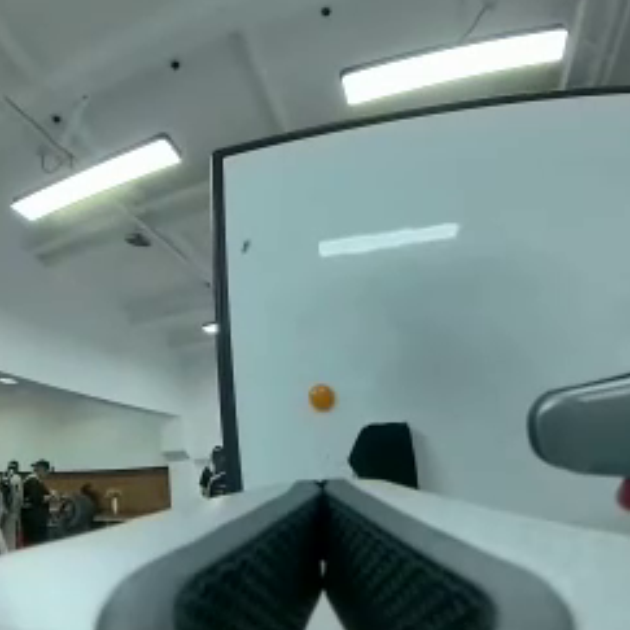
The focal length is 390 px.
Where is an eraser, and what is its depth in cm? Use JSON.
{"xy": [382, 457], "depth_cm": 39.9}
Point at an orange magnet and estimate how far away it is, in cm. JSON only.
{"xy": [322, 395], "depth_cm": 46.4}
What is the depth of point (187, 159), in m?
3.174
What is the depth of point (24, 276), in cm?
375.7
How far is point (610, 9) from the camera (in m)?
1.845
